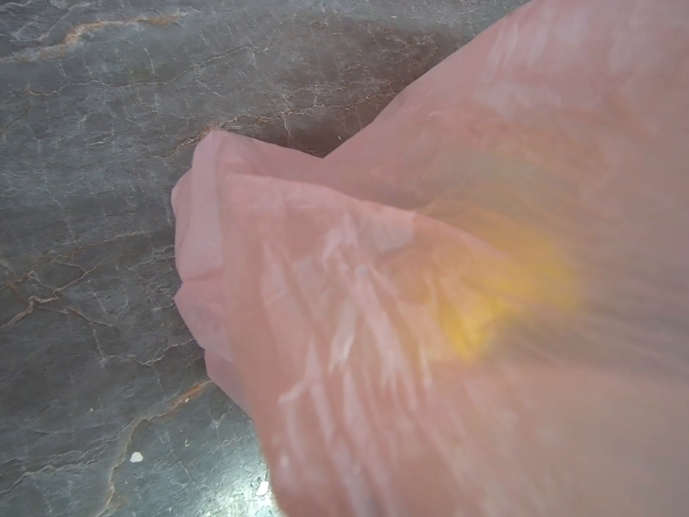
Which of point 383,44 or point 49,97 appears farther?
point 383,44

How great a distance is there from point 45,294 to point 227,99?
0.592ft

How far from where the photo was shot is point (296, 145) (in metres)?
0.252

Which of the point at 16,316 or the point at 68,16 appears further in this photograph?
the point at 68,16

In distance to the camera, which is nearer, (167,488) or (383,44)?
(167,488)

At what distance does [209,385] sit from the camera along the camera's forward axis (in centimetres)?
20.1

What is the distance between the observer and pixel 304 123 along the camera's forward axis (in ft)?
0.849

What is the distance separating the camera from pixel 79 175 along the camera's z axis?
20.5 cm

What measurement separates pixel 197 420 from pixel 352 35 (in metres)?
0.343

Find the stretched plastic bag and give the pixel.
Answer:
(388, 313)

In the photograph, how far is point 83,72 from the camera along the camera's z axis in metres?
0.219

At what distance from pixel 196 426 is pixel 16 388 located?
0.101m

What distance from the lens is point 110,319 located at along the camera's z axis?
7.62 inches

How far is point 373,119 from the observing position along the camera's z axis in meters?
0.278

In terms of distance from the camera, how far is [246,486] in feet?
0.638

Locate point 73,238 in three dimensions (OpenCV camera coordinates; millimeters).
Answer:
(-179, -12, 197)

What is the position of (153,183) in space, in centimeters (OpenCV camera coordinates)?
(-14.0, -5.2, 21.7)

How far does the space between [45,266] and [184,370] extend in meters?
0.106
